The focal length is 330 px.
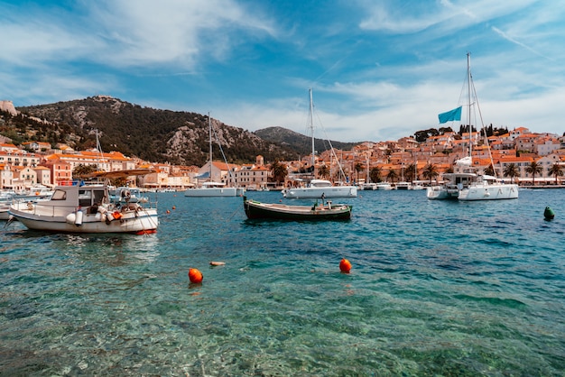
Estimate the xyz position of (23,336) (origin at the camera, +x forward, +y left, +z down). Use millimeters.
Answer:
(6281, 4871, 2797)

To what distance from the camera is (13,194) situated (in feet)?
155

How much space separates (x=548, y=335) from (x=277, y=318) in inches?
200

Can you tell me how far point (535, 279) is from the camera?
9.73m

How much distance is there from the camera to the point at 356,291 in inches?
345

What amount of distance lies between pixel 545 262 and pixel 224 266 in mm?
11305

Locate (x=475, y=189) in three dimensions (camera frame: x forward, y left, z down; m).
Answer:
(43.47, -25.12, 0.18)

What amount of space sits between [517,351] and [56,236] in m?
20.6

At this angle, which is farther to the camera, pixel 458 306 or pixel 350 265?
pixel 350 265

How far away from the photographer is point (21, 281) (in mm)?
9930

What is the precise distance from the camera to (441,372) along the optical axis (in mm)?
4984

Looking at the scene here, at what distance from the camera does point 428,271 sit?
34.8 feet

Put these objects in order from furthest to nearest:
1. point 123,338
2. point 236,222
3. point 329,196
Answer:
point 329,196 → point 236,222 → point 123,338

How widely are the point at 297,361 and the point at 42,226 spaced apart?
1965 cm

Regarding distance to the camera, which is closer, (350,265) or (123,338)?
(123,338)

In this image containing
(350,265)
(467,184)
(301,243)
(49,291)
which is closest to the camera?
(49,291)

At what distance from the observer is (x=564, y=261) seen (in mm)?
11891

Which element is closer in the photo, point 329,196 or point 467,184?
point 467,184

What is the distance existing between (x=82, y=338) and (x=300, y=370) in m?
4.15

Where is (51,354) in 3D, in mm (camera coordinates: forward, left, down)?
(5645, 3904, 2819)

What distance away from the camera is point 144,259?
13008 mm

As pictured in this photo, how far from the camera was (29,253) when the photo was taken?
46.2 ft

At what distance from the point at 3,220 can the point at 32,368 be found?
28.1 meters
